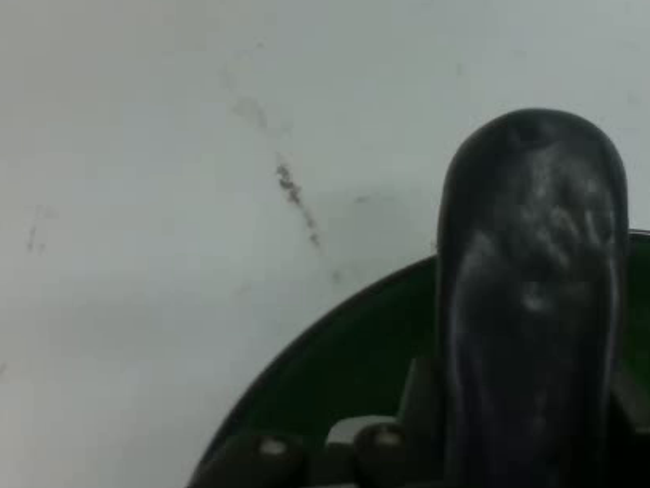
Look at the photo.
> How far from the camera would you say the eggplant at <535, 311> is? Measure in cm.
15.8 centimeters
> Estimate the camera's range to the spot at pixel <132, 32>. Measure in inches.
15.9 inches
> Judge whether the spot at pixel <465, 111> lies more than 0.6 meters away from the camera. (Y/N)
N
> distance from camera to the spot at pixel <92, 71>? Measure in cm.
39.3 centimeters
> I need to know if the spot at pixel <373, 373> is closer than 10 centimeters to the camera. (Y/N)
N
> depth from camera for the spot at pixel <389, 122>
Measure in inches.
14.0 inches
